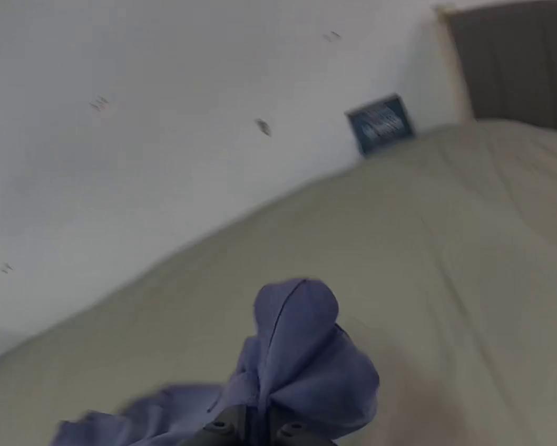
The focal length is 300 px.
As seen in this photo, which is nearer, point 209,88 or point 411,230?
point 411,230

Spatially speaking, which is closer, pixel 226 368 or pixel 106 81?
pixel 226 368

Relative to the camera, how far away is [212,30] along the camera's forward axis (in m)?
0.656

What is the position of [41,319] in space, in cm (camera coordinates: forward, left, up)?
(83.5, 87.8, -31.8)

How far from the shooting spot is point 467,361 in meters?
0.216

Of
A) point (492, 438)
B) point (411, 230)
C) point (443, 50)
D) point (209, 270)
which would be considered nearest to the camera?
point (492, 438)

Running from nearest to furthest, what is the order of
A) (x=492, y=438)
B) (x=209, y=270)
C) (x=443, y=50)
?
(x=492, y=438) → (x=209, y=270) → (x=443, y=50)

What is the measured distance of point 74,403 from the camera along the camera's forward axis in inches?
15.24

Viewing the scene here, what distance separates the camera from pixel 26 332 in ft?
2.751

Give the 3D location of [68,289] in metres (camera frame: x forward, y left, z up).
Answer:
(0.820, 0.700, -0.193)

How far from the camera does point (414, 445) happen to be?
17.4 cm

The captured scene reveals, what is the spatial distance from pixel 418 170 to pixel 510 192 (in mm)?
221

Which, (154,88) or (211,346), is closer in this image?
(211,346)

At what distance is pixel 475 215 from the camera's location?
0.376 metres

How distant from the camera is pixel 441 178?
0.507 metres

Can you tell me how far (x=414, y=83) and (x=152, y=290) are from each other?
2.991ft

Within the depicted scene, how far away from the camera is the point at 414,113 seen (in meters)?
0.816

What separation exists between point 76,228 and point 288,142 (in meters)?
0.658

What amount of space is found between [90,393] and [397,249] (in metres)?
0.563

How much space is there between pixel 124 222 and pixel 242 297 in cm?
52.0

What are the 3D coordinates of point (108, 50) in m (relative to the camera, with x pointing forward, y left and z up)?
(0.619, 0.418, 0.465)

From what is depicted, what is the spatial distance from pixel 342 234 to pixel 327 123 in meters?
0.423

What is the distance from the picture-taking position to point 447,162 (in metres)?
0.552
